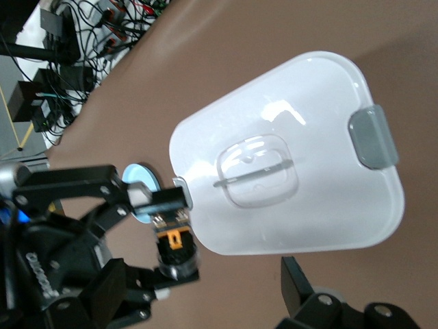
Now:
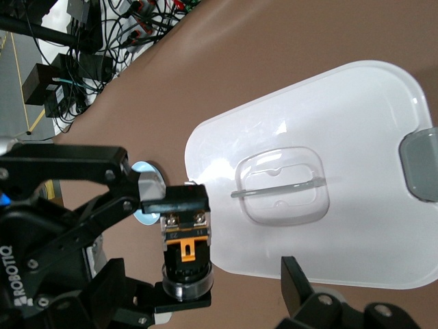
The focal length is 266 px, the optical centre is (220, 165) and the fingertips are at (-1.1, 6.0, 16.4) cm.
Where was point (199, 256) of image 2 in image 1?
[185, 243]
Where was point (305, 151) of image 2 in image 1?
[273, 138]
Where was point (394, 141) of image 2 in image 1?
[343, 120]
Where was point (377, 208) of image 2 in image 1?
[337, 180]
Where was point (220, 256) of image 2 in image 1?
[211, 240]
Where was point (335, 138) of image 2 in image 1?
[296, 123]
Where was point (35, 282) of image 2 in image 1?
[57, 277]
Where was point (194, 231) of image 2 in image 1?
[177, 224]
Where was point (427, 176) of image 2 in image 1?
[372, 147]
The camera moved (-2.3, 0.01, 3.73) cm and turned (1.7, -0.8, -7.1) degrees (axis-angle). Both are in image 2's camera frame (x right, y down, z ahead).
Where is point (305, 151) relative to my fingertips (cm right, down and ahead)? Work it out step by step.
Match in image 1: (273, 138)
Lens distortion: small
Without the rotation = (273, 138) rotated by (-1.7, 0.8, 7.1) degrees = (279, 153)
Parallax in x = 279 - 305 = -26 px
Pixels from centre = 279 - 220 = 59 px
Depth = (focal length × move right - pixels from centre × move ahead) / parallax = (266 × (-2.3) - 59 × 3.73) / (-26) = (-611.8 - 220.07) / (-26) = -831.87 / (-26) = 32.0 cm
Right of the camera = (x - centre x) × depth / focal length = (305 - 220) × 32.0 / 266 = 10.2 cm
Down from the camera = (y - centre y) × depth / focal length = (151 - 165) × 32.0 / 266 = -1.7 cm
From the fingertips = (right, down, depth) - fingertips = (10.2, -1.7, 32.0) - (-1.1, 6.0, 16.4) = (11.3, -7.7, 15.6) cm
Would the fingertips close on that exact spot? no
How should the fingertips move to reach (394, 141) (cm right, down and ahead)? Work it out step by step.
Match in image 1: (343, 120)
Lens distortion: small
Without the rotation = (343, 120) rotated by (-1.7, 0.8, 7.1) degrees = (351, 144)
Parallax in x = 351 - 394 = -43 px
Pixels from centre = 351 - 220 = 131 px
Depth = (focal length × move right - pixels from centre × move ahead) / parallax = (266 × (-2.3) - 131 × 3.73) / (-43) = (-611.8 - 488.63) / (-43) = -1100.43 / (-43) = 25.6 cm
Right of the camera ≈ 17.0 cm
Down from the camera ≈ -2.3 cm
From the fingertips = (right, down, depth) - fingertips = (17.0, -2.3, 25.6) - (-1.1, 6.0, 16.4) = (18.1, -8.3, 9.2) cm
Would the fingertips close on that exact spot? no
